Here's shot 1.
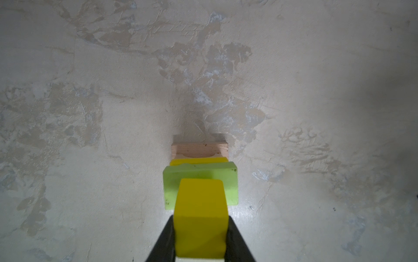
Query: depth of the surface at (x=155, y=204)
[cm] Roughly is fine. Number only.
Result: 21
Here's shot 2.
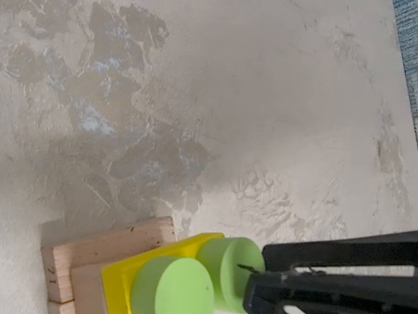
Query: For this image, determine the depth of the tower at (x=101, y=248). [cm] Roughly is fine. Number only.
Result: 18
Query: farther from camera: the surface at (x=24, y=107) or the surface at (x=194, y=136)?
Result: surface at (x=194, y=136)
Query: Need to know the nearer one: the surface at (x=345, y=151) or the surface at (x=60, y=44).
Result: surface at (x=60, y=44)
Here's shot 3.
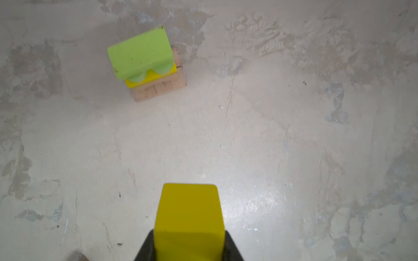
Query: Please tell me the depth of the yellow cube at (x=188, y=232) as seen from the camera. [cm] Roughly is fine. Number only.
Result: 8
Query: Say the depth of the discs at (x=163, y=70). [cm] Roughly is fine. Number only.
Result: 20
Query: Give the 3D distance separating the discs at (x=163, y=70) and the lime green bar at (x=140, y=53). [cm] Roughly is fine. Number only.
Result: 3
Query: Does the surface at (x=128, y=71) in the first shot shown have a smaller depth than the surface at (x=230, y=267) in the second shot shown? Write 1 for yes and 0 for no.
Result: 0
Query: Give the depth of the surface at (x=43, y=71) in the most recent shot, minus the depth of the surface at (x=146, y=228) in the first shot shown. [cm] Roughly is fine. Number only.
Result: 4
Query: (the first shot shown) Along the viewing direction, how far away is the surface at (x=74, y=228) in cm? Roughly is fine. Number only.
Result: 21
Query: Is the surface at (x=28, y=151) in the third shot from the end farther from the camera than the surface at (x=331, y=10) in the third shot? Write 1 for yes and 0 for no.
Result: 0
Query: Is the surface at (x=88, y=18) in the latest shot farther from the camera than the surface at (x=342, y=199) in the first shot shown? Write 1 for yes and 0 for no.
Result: 1
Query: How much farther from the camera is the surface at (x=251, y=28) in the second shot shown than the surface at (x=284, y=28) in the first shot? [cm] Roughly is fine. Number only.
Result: 13
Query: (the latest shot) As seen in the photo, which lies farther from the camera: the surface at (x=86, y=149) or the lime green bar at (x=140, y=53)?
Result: surface at (x=86, y=149)
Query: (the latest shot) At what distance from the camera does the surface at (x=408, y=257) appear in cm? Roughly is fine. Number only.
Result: 30
